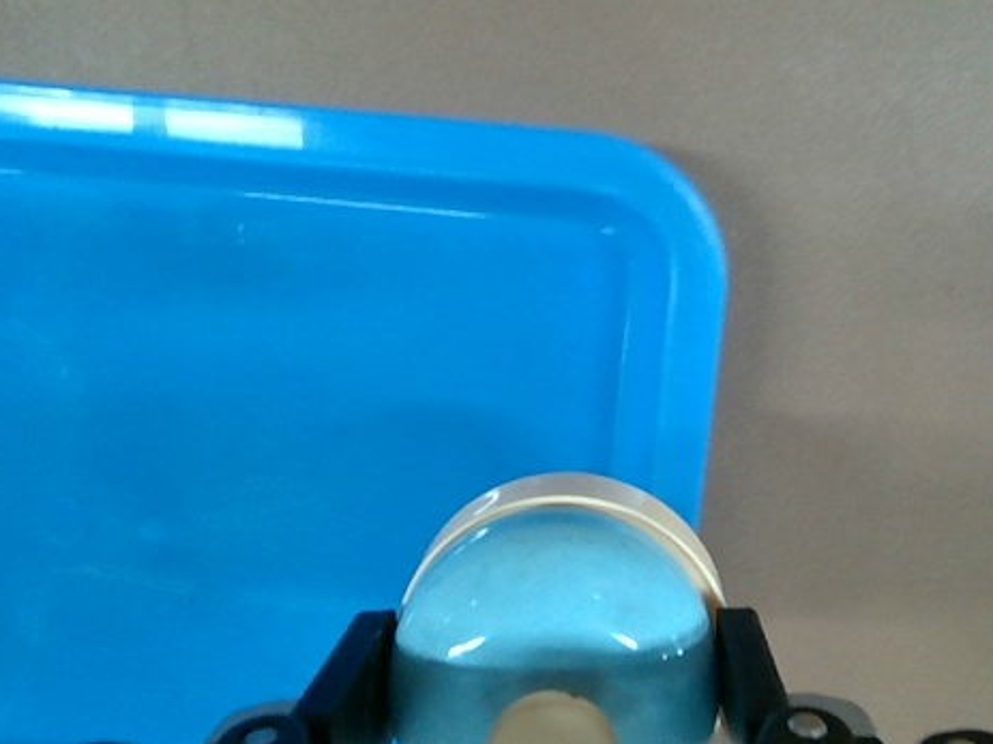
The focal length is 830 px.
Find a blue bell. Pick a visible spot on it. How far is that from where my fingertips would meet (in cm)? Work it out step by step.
Where the fingertips would meet: at (555, 644), depth ≈ 16.4 cm
Blue bell: at (560, 670), depth ≈ 12.4 cm
Forward = object depth - fingertip depth = 12.4 - 16.4 = -4.0 cm
Right of the fingertips ≈ 0.3 cm
Down from the fingertips ≈ -1.1 cm
Total distance = sqrt(forward^2 + right^2 + down^2) = sqrt((-4.0)^2 + 0.3^2 + (-1.1)^2) = 4.2 cm
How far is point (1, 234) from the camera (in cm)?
24.0
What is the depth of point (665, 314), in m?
0.21
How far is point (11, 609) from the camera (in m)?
0.27
